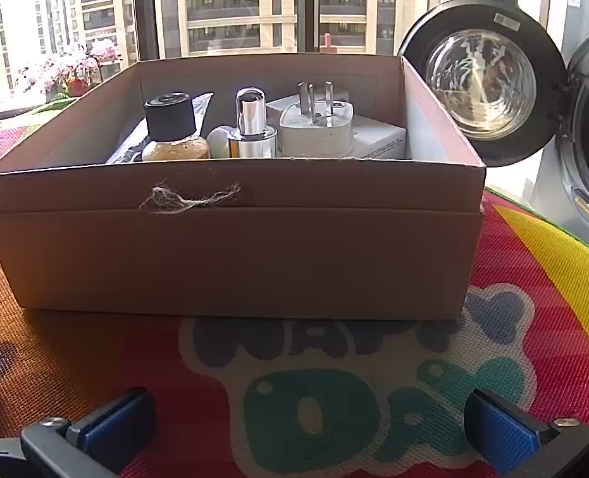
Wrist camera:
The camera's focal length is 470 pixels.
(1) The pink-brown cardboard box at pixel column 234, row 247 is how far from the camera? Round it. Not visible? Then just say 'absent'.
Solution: ~17 cm
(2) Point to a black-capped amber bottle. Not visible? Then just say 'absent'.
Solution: column 172, row 130
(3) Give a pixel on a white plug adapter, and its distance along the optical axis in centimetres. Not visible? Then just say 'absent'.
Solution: column 317, row 124, 25 cm
